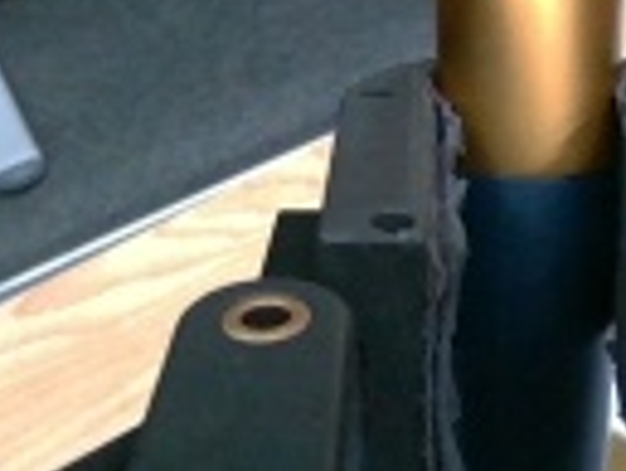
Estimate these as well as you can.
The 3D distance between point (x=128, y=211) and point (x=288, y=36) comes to 37.6 cm.
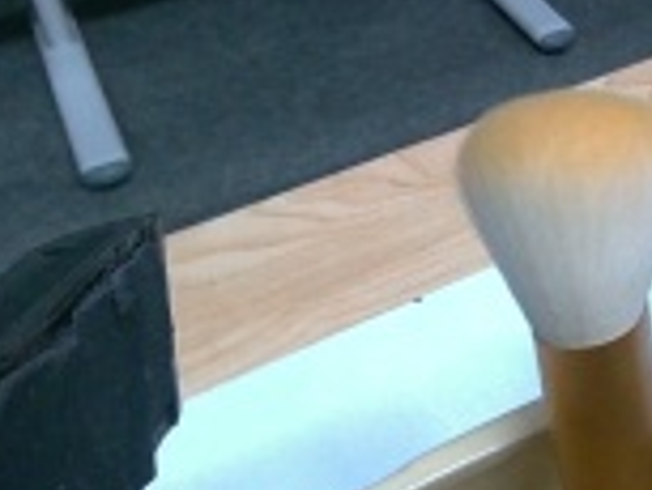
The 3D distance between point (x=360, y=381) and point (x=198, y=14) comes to 150.5 cm.
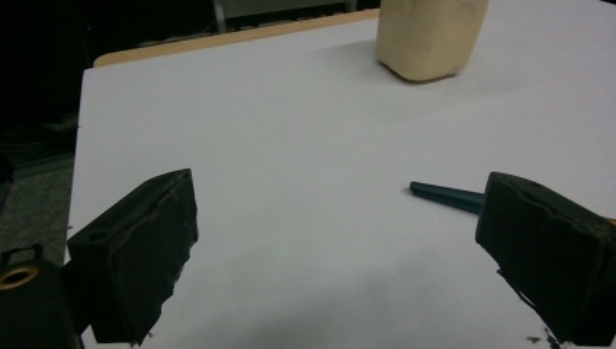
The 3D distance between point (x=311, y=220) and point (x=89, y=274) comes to 15.6 cm.
